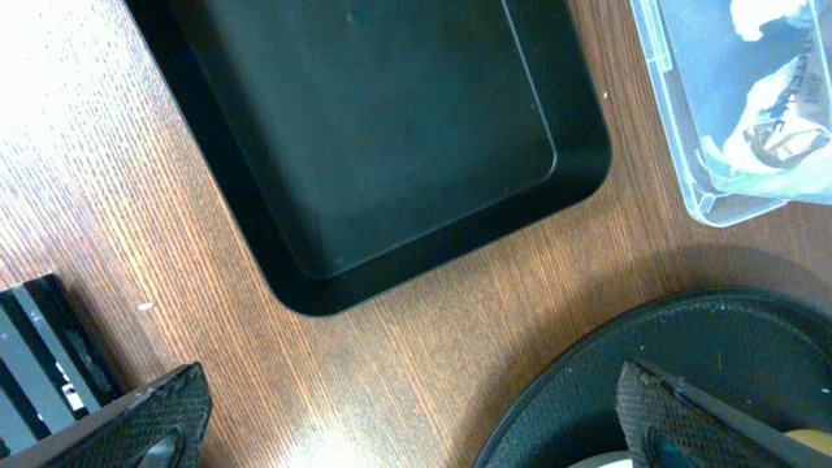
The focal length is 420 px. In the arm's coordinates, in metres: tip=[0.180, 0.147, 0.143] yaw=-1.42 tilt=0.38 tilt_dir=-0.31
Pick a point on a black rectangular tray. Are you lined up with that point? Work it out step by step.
Black rectangular tray: at (394, 118)
Where the gripper would land: (371, 265)
Offset right in the picture ≈ 0.013 m
Offset up in the picture ≈ 0.082 m
Picture right, in the arm's axes = (cos(yaw), sin(yaw)) = (cos(-1.42), sin(-1.42)) = (0.150, -0.989)
Picture up, in the arm's axes = (-sin(yaw), cos(yaw)) = (0.989, 0.150)
Move = offset right · picture right + offset up · picture up = 0.013 · (0.150, -0.989) + 0.082 · (0.989, 0.150) = (0.083, -0.001) m
Goal = tip + move = (0.180, 0.147) + (0.083, -0.001) = (0.263, 0.146) m
Distance to move = √(0.083² + (-0.001)²) = 0.083 m
Lined up (within 0.02 m)? 0.083 ≥ 0.02, so no
